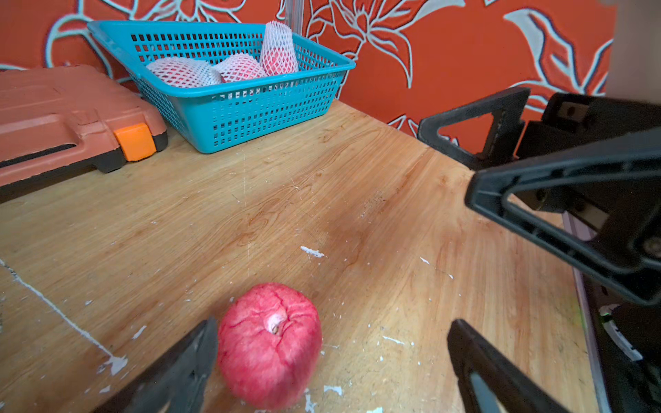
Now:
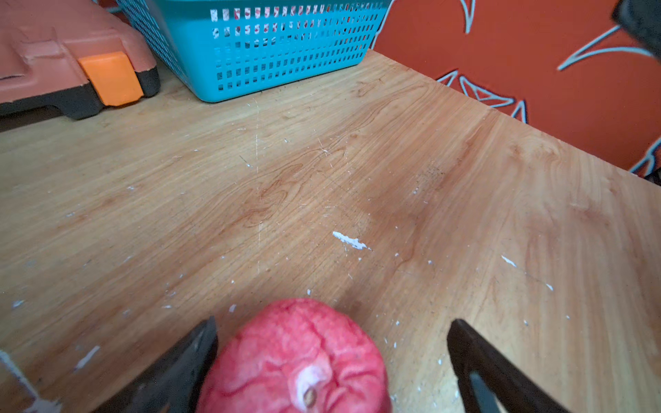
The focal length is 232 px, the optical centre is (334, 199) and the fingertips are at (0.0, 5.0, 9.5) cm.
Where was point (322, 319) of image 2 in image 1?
[282, 290]
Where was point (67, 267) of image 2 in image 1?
[117, 278]
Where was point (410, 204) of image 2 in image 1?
[358, 224]
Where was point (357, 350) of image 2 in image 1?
[300, 304]
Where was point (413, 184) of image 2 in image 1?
[361, 209]
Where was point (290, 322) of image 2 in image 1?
[264, 292]
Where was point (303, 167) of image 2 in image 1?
[280, 200]
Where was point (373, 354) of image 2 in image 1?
[310, 307]
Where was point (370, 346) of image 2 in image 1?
[308, 303]
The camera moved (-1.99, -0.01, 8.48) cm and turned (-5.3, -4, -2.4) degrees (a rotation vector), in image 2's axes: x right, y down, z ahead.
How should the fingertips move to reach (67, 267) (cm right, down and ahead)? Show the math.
In image 1: (117, 278)
Lens distortion: small
Corrected for the turn = (117, 278) rotated by (5.3, 4, 2.4) degrees = (148, 243)
Shift in x = 148 - 67 = 81 px
Pixels from centre = 148 - 334 = -186 px
Depth = (focal length · move right - pixels from centre · move ahead) / shift = (232 · (-1.99) - (-186) · 8.48) / 81 = (-461.68 - (-1577.28)) / 81 = 1115.6 / 81 = 13.8 cm
Right of the camera ≈ -16.0 cm
Down from the camera ≈ 3.8 cm
Offset = (right, down, depth) - fingertips = (-16.0, 3.8, 13.8) - (0.0, 5.0, 9.5) = (-16.0, -1.2, 4.3) cm
If I closed now, would that point be between the fingertips? no
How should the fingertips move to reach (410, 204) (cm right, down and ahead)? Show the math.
In image 1: (358, 224)
Lens distortion: small
Corrected for the turn = (358, 224) rotated by (5.3, 4, 2.4) degrees = (374, 204)
Shift in x = 374 - 410 = -36 px
Pixels from centre = 374 - 334 = 40 px
Depth = (focal length · move right - pixels from centre · move ahead) / shift = (232 · (-1.99) - 40 · 8.48) / (-36) = (-461.68 - 339.2) / (-36) = -800.88 / (-36) = 22.2 cm
Right of the camera = (x - centre x) · depth / focal length = (410 - 334) · 22.2 / 232 = 7.3 cm
Down from the camera = (y - centre y) · depth / focal length = (204 - 199) · 22.2 / 232 = 0.5 cm
Offset = (right, down, depth) - fingertips = (7.3, 0.5, 22.2) - (0.0, 5.0, 9.5) = (7.3, -4.5, 12.7) cm
If I closed now, would that point be between the fingertips? no
